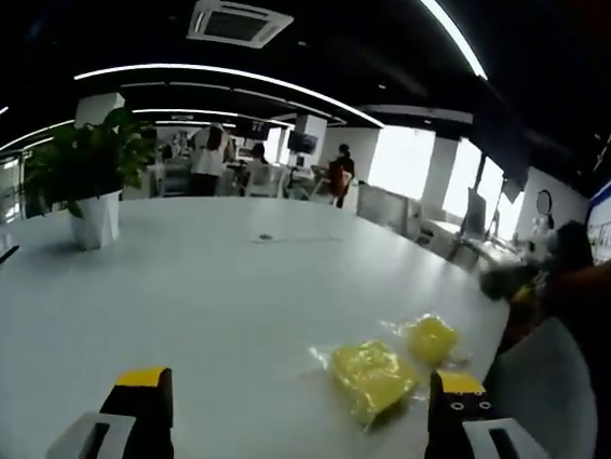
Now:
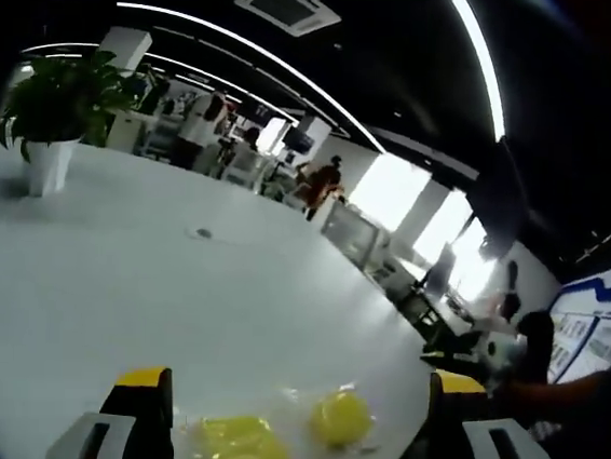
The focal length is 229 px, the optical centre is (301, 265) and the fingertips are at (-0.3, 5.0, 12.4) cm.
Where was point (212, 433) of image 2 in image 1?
[348, 358]
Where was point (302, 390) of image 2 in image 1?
[398, 324]
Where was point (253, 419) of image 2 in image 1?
[377, 343]
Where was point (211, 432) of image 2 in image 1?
[347, 358]
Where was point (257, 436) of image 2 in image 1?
[382, 353]
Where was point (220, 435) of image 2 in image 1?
[356, 358]
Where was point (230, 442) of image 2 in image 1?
[365, 361]
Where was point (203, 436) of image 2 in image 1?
[341, 362]
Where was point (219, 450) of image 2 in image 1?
[359, 369]
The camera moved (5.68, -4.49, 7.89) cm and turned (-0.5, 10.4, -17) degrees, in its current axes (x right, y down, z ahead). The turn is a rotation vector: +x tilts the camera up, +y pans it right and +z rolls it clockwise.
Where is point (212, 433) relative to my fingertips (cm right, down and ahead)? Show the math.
In image 1: (348, 358)
Lens distortion: too large to triangulate
Estimated depth: about 14.8 cm
Right of the camera: about -7.8 cm
Down from the camera: about 14.6 cm
Offset = (right, down, depth) - fingertips = (-7.8, 14.6, 14.8) - (-0.3, 5.0, 12.4) = (-7.5, 9.6, 2.4) cm
Between the fingers? no
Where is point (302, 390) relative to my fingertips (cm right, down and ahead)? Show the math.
In image 1: (398, 324)
Lens distortion: too large to triangulate
Estimated depth: about 29.4 cm
Right of the camera: about 0.2 cm
Down from the camera: about 18.0 cm
Offset = (right, down, depth) - fingertips = (0.2, 18.0, 29.4) - (-0.3, 5.0, 12.4) = (0.5, 13.0, 17.0) cm
Between the fingers? no
